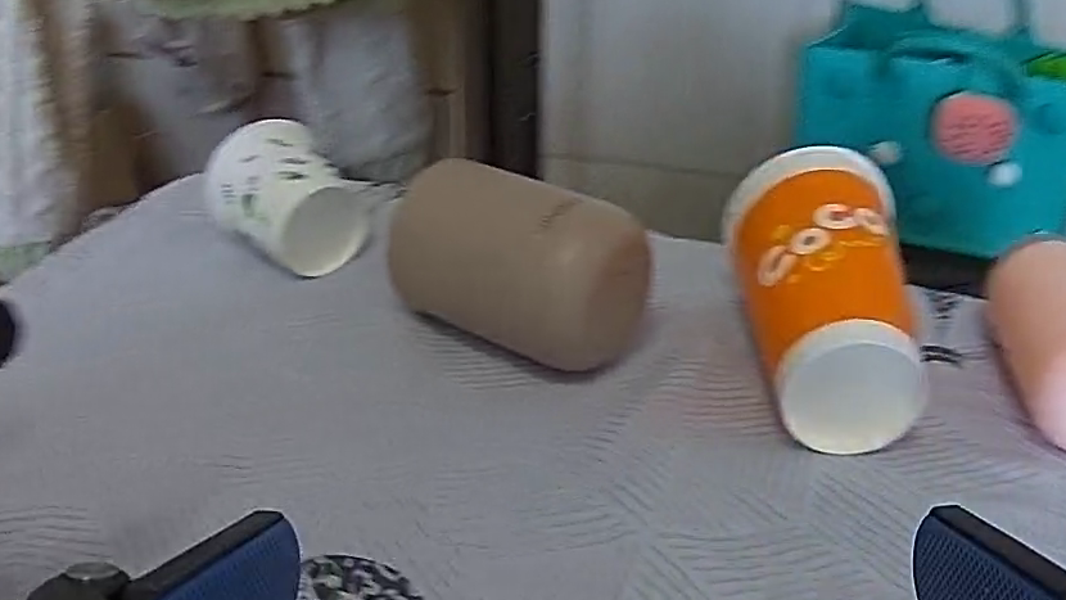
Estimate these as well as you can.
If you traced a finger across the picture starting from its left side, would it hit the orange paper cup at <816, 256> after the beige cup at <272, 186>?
yes

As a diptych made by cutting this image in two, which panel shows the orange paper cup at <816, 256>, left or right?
right

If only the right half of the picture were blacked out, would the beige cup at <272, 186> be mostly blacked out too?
no

